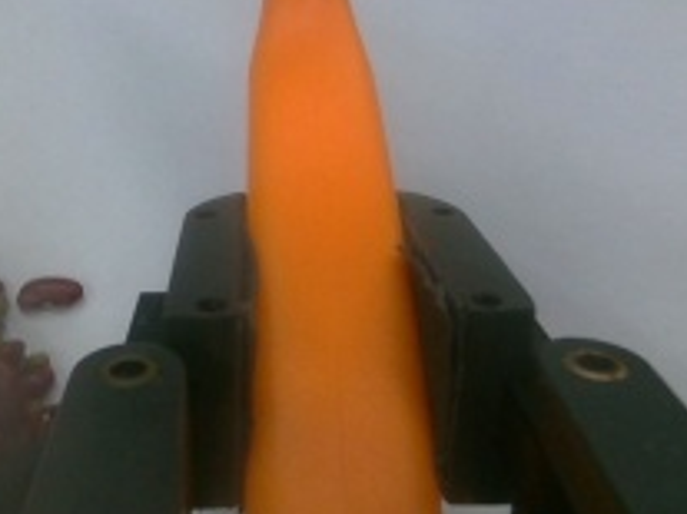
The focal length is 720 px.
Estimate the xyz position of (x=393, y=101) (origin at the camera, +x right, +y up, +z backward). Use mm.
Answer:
(14, 46, -213)

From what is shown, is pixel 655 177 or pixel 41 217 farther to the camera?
pixel 655 177

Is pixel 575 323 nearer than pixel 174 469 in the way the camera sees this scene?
No

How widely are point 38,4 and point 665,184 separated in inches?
7.89

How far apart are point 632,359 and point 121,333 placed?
4.73 inches

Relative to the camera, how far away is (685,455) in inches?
2.43

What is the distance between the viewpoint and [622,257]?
0.19 meters

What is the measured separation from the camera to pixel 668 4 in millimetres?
246

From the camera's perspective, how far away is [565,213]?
0.636ft

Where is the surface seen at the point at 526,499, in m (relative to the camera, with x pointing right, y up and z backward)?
(0.018, -0.024, -0.077)

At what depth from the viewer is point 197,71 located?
0.705 feet

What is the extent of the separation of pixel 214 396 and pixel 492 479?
0.105ft

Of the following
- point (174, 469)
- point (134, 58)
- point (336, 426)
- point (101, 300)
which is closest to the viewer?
point (174, 469)

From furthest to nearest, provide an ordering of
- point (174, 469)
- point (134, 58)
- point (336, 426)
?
1. point (134, 58)
2. point (336, 426)
3. point (174, 469)

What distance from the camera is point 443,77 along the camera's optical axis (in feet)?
0.72

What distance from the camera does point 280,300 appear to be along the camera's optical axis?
0.09 m

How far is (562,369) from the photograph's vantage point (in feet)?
0.24

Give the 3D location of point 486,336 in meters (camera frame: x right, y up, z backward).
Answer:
(0.015, -0.008, -0.079)

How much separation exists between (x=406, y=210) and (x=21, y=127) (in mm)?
142

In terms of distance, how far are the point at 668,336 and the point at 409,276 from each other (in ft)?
0.35

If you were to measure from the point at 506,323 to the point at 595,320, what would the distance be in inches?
4.21

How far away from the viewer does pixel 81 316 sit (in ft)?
0.54

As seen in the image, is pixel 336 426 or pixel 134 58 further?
pixel 134 58
